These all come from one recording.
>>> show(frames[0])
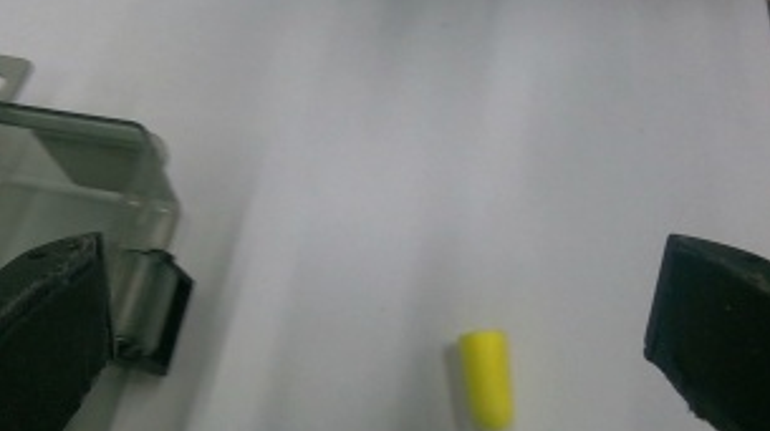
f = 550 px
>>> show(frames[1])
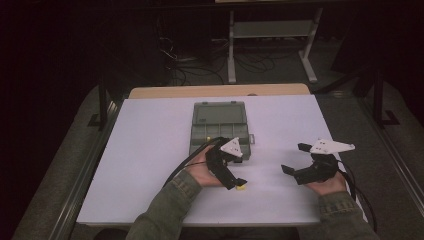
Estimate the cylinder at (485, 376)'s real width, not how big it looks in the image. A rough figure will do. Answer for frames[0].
11 millimetres.
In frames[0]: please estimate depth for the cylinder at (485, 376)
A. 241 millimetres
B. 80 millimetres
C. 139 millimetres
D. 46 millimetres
C. 139 millimetres
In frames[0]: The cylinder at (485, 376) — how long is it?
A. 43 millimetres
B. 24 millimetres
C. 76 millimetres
B. 24 millimetres
